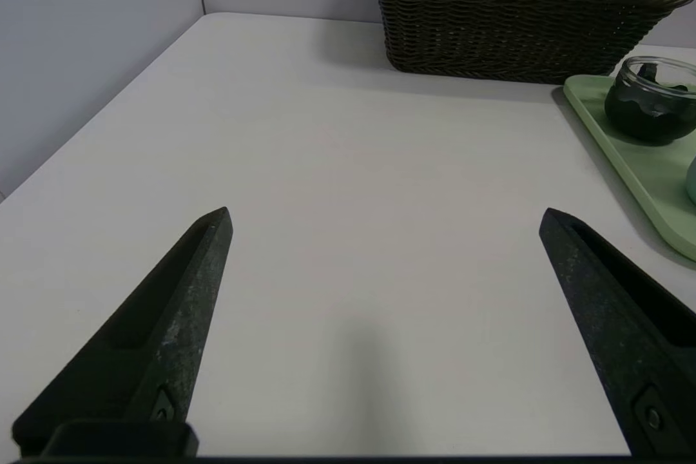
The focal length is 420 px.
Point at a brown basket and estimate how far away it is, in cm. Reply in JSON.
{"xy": [529, 40], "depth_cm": 39.8}
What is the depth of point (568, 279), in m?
0.106
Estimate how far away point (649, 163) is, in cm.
33.3
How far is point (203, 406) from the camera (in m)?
0.181
